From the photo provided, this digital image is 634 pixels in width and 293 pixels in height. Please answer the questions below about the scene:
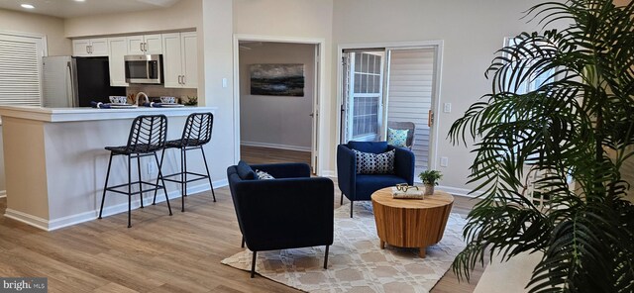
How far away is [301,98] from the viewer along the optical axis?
8680mm

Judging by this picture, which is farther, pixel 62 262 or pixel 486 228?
pixel 62 262

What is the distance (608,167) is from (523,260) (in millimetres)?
1437

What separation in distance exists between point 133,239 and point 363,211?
2322 millimetres

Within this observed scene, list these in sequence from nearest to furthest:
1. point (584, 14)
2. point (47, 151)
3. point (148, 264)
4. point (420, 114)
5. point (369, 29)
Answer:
1. point (584, 14)
2. point (148, 264)
3. point (47, 151)
4. point (369, 29)
5. point (420, 114)

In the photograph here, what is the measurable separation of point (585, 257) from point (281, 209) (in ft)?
6.55

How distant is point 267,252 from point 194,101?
10.5 feet

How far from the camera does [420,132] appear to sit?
22.9 ft

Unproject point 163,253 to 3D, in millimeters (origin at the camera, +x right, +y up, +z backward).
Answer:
(-1249, -877, -3359)

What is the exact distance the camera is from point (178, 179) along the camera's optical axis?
510cm

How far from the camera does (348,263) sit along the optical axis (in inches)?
125

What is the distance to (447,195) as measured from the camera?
11.9 ft

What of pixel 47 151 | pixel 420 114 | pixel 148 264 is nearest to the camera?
pixel 148 264

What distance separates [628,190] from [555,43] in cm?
61

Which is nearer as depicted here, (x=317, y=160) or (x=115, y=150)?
(x=115, y=150)

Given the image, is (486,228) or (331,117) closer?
(486,228)

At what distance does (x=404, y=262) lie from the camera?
10.5ft

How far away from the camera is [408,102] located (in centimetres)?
691

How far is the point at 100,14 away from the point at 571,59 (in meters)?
6.46

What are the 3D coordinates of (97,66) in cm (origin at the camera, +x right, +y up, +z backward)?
(-343, 125, -643)

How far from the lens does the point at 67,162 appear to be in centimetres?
396

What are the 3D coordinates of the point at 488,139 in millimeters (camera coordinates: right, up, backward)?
(617, 27, -1477)

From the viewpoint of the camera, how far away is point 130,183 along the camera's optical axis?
416cm
